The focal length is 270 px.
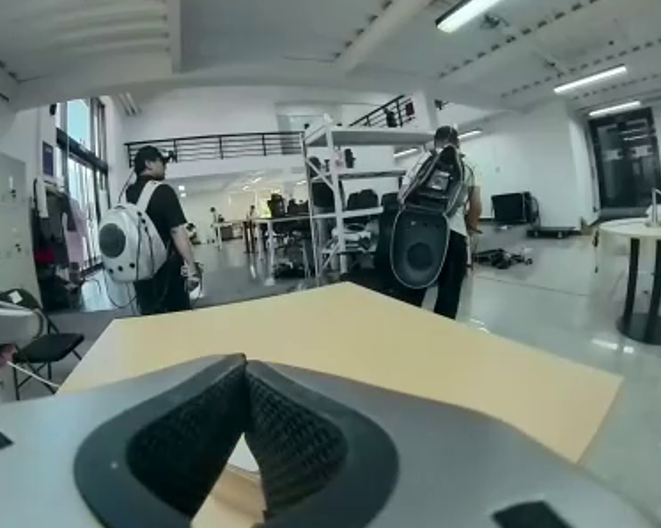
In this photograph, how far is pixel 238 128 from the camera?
4.072 m

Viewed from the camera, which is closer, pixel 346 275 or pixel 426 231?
pixel 426 231

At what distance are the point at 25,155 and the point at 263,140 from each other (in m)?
3.648

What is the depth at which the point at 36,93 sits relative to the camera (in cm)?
130.9

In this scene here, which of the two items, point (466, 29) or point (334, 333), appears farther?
point (466, 29)

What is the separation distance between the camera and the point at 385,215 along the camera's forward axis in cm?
255.9

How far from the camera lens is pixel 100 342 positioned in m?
0.607

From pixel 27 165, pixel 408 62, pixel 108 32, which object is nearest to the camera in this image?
pixel 108 32

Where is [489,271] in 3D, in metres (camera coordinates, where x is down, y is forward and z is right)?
(0.137, 3.563, 2.138)

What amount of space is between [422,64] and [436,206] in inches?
110.59

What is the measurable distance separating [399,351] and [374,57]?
345.6cm

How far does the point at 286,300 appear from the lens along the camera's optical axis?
3.440 feet

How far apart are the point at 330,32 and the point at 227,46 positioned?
1057 millimetres

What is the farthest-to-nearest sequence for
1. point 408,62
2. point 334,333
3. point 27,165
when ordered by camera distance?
point 408,62 > point 27,165 > point 334,333

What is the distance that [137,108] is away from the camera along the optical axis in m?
3.262

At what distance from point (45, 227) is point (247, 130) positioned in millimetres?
3492

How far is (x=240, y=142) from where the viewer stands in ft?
13.678

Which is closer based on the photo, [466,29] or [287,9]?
[287,9]

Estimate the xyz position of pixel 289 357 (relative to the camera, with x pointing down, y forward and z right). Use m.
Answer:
(0.227, 0.639, -0.092)

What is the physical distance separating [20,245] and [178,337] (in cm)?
202.2

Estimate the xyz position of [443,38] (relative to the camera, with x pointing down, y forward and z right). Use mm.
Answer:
(-2448, 2469, 1450)

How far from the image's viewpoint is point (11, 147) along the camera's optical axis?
1343 mm

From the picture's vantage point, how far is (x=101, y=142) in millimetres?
3505
